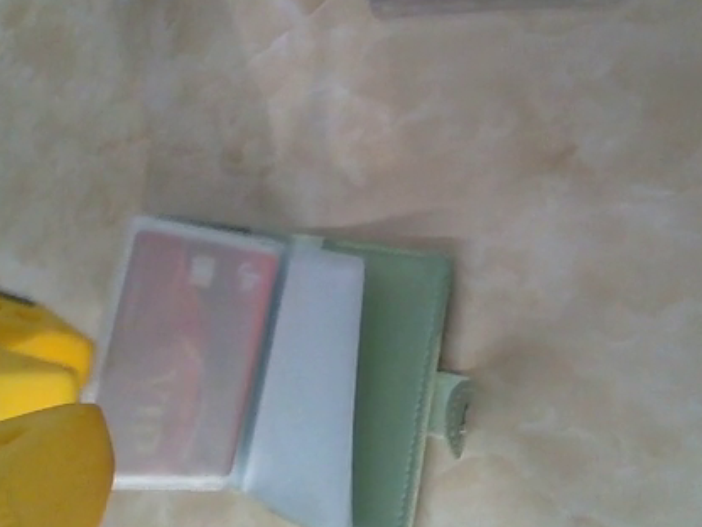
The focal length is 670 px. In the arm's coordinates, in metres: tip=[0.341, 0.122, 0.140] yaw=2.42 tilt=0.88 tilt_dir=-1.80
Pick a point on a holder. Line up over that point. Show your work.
Holder: at (410, 519)
Where the gripper would land: (627, 413)
Gap right in the picture ≈ -0.073 m
Gap up in the picture ≈ -0.035 m
Picture right, in the arm's axes = (cos(yaw), sin(yaw)) = (cos(2.42), sin(2.42)) = (-0.751, 0.661)
Picture up, in the arm's axes = (-sin(yaw), cos(yaw)) = (-0.661, -0.751)
Move = gap right · picture right + gap up · picture up = -0.073 · (-0.751, 0.661) + (-0.035) · (-0.661, -0.751) = (0.078, -0.022) m
New position = tip + move = (0.341, 0.122) + (0.078, -0.022) = (0.419, 0.100) m
Distance to move = √(0.078² + (-0.022)²) = 0.081 m
Lined up before moving (within 0.02 m)? 0.081 ≥ 0.02, so no
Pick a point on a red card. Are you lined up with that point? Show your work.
Red card: at (186, 352)
Where the gripper would land: (627, 413)
Gap right in the picture ≈ -0.143 m
Gap up in the picture ≈ 0.020 m
Picture right, in the arm's axes = (cos(yaw), sin(yaw)) = (cos(2.42), sin(2.42)) = (-0.751, 0.661)
Picture up, in the arm's axes = (-sin(yaw), cos(yaw)) = (-0.661, -0.751)
Move = gap right · picture right + gap up · picture up = -0.143 · (-0.751, 0.661) + 0.020 · (-0.661, -0.751) = (0.094, -0.110) m
New position = tip + move = (0.341, 0.122) + (0.094, -0.110) = (0.435, 0.012) m
Distance to move = √(0.094² + (-0.110)²) = 0.145 m
Lined up (within 0.02 m)? 0.145 ≥ 0.02, so no
